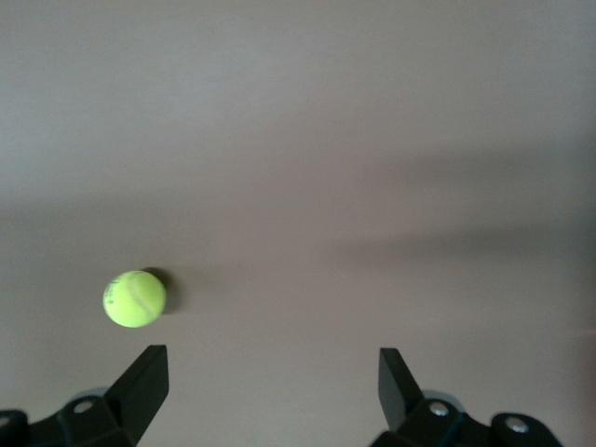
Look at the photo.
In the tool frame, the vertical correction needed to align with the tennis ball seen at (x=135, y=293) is 0.040 meters down.
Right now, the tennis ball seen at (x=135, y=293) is 0.279 meters from the gripper tips.
